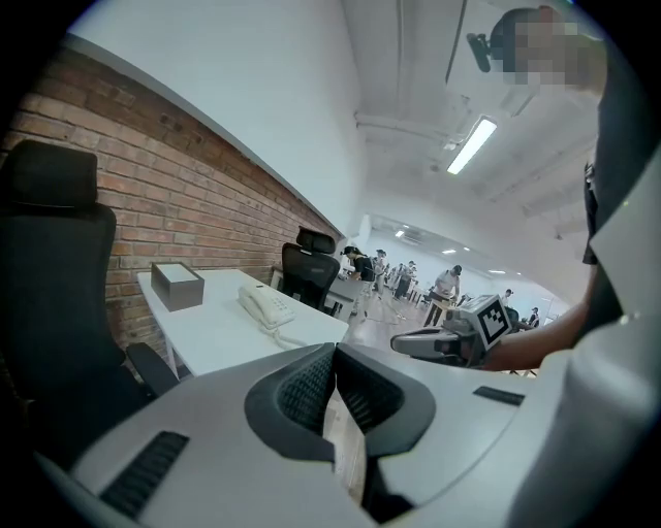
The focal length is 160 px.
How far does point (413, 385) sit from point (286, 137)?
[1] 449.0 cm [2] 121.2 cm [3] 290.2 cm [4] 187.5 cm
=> 2
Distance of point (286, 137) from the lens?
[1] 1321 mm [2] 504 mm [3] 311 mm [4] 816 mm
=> 4
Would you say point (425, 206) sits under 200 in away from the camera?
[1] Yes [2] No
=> 1
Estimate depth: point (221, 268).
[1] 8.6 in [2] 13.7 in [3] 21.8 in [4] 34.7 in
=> 4
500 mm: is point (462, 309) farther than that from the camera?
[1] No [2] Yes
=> 1
